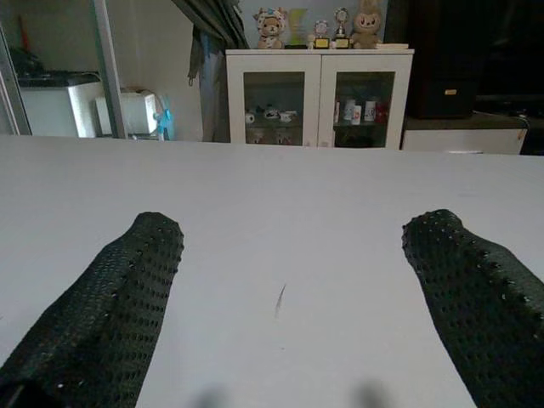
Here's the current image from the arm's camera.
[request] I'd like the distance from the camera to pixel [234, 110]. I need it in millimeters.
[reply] 1272
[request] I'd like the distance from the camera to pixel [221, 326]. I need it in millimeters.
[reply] 226
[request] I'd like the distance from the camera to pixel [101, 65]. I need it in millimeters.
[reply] 1492
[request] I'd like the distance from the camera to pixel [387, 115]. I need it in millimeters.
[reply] 1296
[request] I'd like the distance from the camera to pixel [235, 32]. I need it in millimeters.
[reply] 1413
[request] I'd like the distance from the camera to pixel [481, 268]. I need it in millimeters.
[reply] 73
